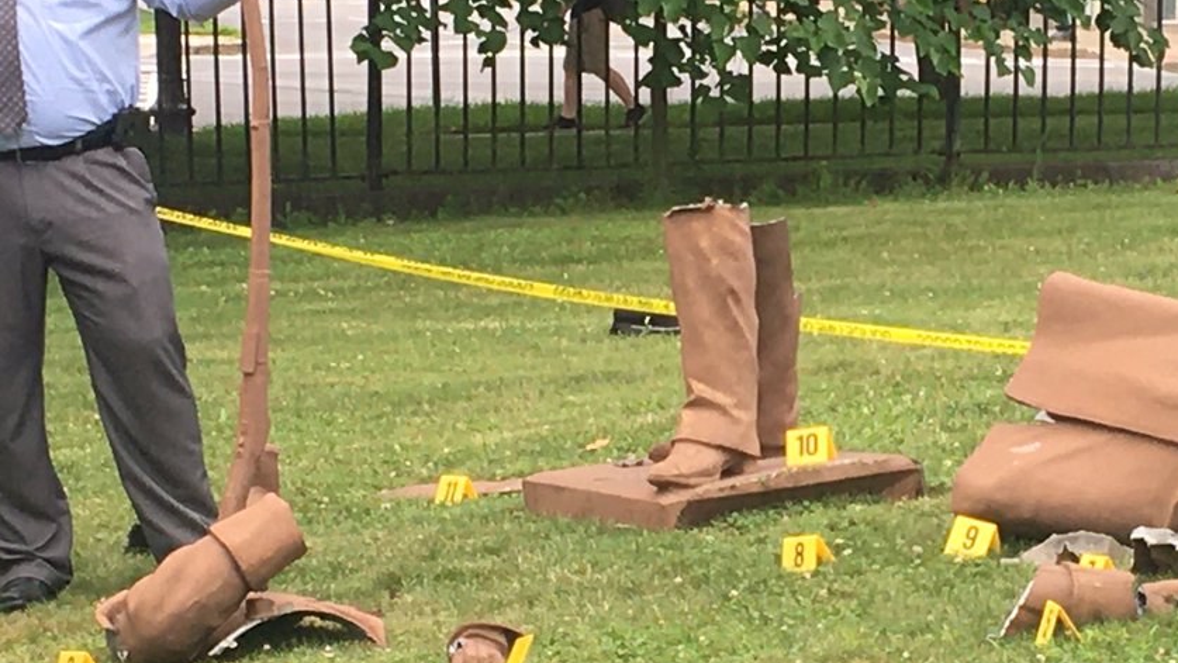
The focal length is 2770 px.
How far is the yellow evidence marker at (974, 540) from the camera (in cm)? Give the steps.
Opposite edges: (944, 541), (1000, 541)
Physical size across the line of sight ≈ 13.3 cm
Apparent size = 1000 - 944 = 56 px
Distance = focal length * physical size / apparent size = 2770 * 13.3 / 56 = 657.9 cm
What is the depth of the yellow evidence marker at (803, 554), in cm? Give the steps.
Opposite edges: (779, 555), (834, 555)
Physical size across the line of sight ≈ 12.8 cm
Apparent size = 834 - 779 = 55 px
Distance = focal length * physical size / apparent size = 2770 * 12.8 / 55 = 644.7 cm
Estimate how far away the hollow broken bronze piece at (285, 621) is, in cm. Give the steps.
Opposite edges: (206, 651), (386, 638)
Physical size across the line of sight ≈ 39.6 cm
Apparent size = sqrt((386 - 206)^2 + (651 - 638)^2) = 180 px
Distance = focal length * physical size / apparent size = 2770 * 39.6 / 180 = 609.4 cm
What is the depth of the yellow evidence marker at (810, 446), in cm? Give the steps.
Opposite edges: (784, 446), (835, 446)
Physical size across the line of sight ≈ 13.6 cm
Apparent size = 835 - 784 = 51 px
Distance = focal length * physical size / apparent size = 2770 * 13.6 / 51 = 738.7 cm
